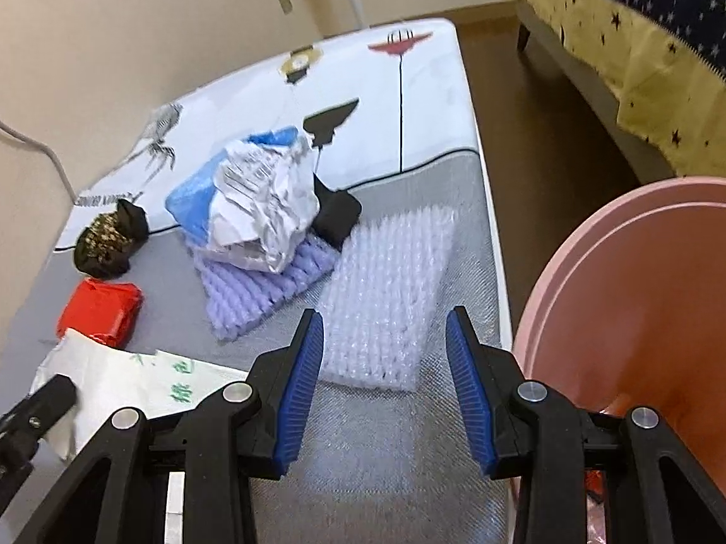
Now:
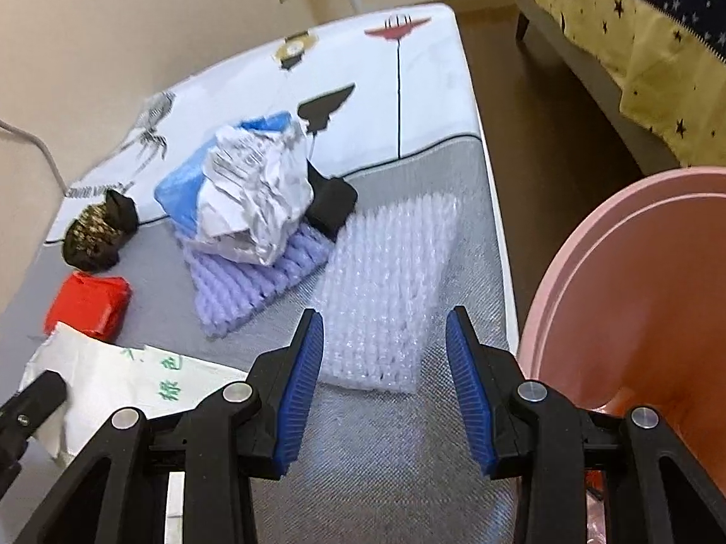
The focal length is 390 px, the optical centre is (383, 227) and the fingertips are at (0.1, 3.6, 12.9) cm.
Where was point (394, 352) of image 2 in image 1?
[395, 353]
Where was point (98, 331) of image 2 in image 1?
[112, 335]
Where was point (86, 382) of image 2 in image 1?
[96, 388]
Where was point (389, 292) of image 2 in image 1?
[391, 297]
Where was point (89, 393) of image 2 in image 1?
[98, 398]
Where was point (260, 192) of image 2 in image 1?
[270, 204]
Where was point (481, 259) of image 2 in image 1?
[477, 267]
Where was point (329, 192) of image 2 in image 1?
[335, 204]
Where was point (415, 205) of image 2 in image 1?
[415, 216]
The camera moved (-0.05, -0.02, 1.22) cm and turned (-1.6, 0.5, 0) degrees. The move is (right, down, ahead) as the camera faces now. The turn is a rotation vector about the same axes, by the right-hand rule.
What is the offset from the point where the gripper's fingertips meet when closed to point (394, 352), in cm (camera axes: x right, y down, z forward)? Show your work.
In image 1: (395, 353)
Lens distortion: small
Corrected for the turn = (395, 353) rotated by (1.6, -0.5, 0) degrees = (392, 341)
Disparity in y = 341 - 352 = -11 px
Pixels from centre = 341 - 227 = 114 px
Depth = (focal length × move down - pixels from centre × move ahead) / disparity = (390 × (-0.02) - 114 × 1.22) / (-11) = (-7.8 - 139.08) / (-11) = -146.88 / (-11) = 13.4 cm
Right of the camera ≈ 0.4 cm
Down from the camera ≈ 4.5 cm
Offset = (right, down, depth) - fingertips = (0.4, 4.5, 13.4) - (0.1, 3.6, 12.9) = (0.3, 0.9, 0.5) cm
Between the fingers? yes
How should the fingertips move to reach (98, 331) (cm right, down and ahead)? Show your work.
In image 1: (112, 335)
Lens distortion: too large to triangulate
Depth by eye ≈ 19.1 cm
Right of the camera ≈ -18.0 cm
Down from the camera ≈ 6.6 cm
Offset = (right, down, depth) - fingertips = (-18.0, 6.6, 19.1) - (0.1, 3.6, 12.9) = (-18.1, 3.0, 6.2) cm
Between the fingers? no
